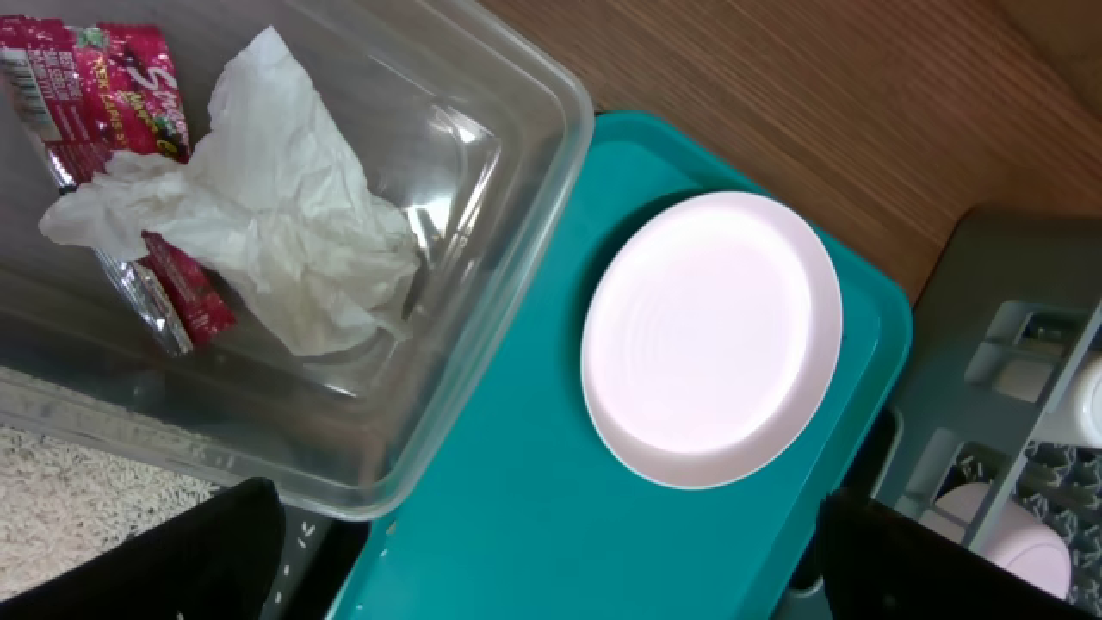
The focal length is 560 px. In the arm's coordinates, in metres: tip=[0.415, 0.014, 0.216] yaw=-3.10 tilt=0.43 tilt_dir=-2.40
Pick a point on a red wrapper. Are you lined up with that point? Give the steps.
Red wrapper: at (90, 76)
Spot straight below the gripper: (414, 302)
Offset right in the picture ≈ -0.125 m
Offset up in the picture ≈ 0.101 m
Picture right, in the arm's axes = (cos(yaw), sin(yaw)) = (cos(-3.10), sin(-3.10)) = (-0.999, -0.042)
Picture up, in the arm's axes = (-sin(yaw), cos(yaw)) = (0.042, -0.999)
Move = offset right × picture right + offset up × picture up = -0.125 × (-0.999, -0.042) + 0.101 × (0.042, -0.999) = (0.129, -0.096) m
Target = tip + move = (0.415, 0.014) + (0.129, -0.096) = (0.544, -0.082) m
Length of the move = √(0.129² + (-0.096)²) = 0.161 m
Lined up (within 0.02 m)? 0.161 ≥ 0.02, so no
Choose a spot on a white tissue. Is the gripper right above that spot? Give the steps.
White tissue: at (269, 209)
Spot straight below the gripper: (414, 302)
Offset right in the picture ≈ -0.063 m
Offset up in the picture ≈ 0.050 m
Picture right, in the arm's axes = (cos(yaw), sin(yaw)) = (cos(-3.10), sin(-3.10)) = (-0.999, -0.042)
Picture up, in the arm's axes = (-sin(yaw), cos(yaw)) = (0.042, -0.999)
Move = offset right × picture right + offset up × picture up = -0.063 × (-0.999, -0.042) + 0.050 × (0.042, -0.999) = (0.065, -0.047) m
Target = tip + move = (0.415, 0.014) + (0.065, -0.047) = (0.480, -0.033) m
Length of the move = √(0.065² + (-0.047)²) = 0.080 m
Lined up (within 0.02 m)? 0.080 ≥ 0.02, so no
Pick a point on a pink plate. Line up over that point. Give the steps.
Pink plate: at (713, 321)
Spot straight below the gripper: (414, 302)
Offset right in the picture ≈ 0.184 m
Offset up in the picture ≈ -0.020 m
Picture right, in the arm's axes = (cos(yaw), sin(yaw)) = (cos(-3.10), sin(-3.10)) = (-0.999, -0.042)
Picture up, in the arm's axes = (-sin(yaw), cos(yaw)) = (0.042, -0.999)
Move = offset right × picture right + offset up × picture up = 0.184 × (-0.999, -0.042) + (-0.020) × (0.042, -0.999) = (-0.185, 0.012) m
Target = tip + move = (0.415, 0.014) + (-0.185, 0.012) = (0.230, 0.026) m
Length of the move = √((-0.185)² + 0.012²) = 0.185 m
Already lined up (within 0.02 m)? 0.185 ≥ 0.02, so no
